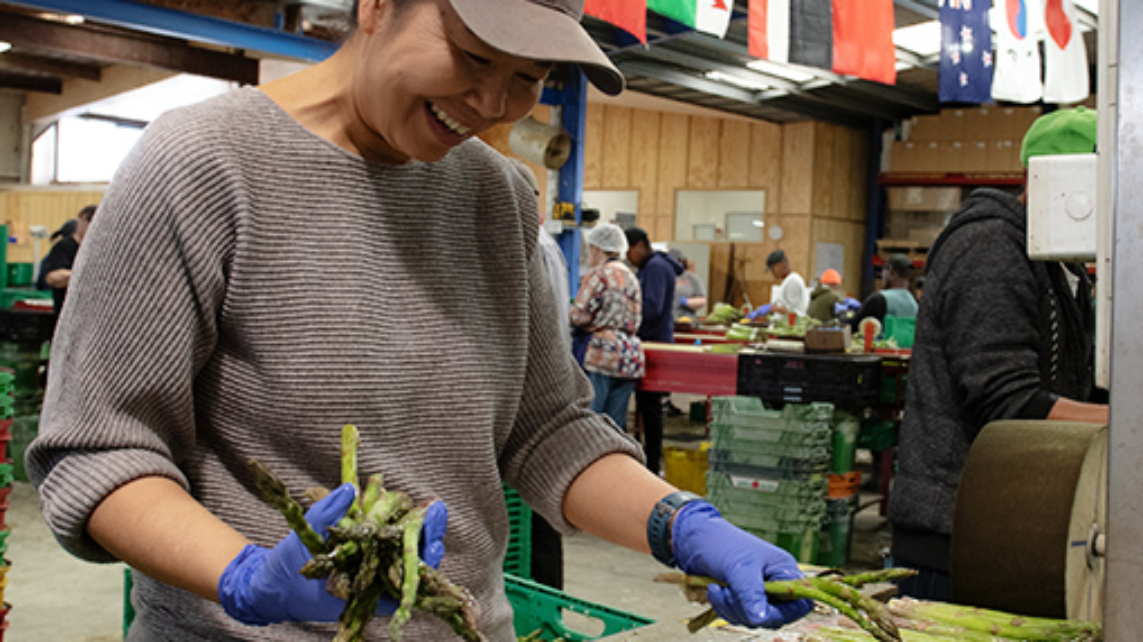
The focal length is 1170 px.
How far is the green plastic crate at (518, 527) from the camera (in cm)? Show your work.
Edge pixels: (516, 492), (516, 577)
Actual size ≈ 36.7 cm
Size in pixels = 577 - 492 = 85 px
Distance from the camera = focal length * actual size / size in pixels = 1170 * 36.7 / 85 = 505.2 cm
